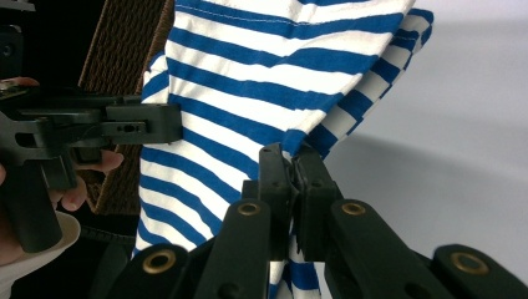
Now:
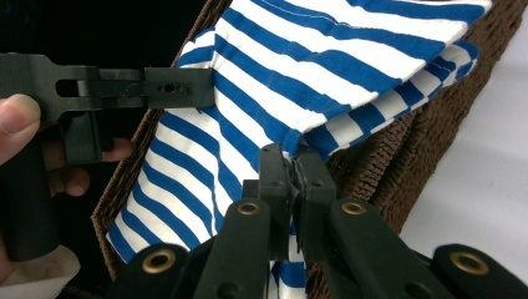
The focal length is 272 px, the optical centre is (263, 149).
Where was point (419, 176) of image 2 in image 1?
hidden
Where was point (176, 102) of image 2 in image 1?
moved
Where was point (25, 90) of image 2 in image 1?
out of view
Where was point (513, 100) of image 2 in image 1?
hidden
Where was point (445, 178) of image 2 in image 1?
hidden
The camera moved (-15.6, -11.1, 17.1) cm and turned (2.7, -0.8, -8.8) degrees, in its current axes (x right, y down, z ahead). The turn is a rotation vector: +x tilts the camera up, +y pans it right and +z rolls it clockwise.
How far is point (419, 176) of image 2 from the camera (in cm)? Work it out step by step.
In image 1: hidden, so can't triangulate
Depth ≈ 20.1 cm
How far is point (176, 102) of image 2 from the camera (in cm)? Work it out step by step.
In image 1: it moved, so can't triangulate
Depth ≈ 15.4 cm
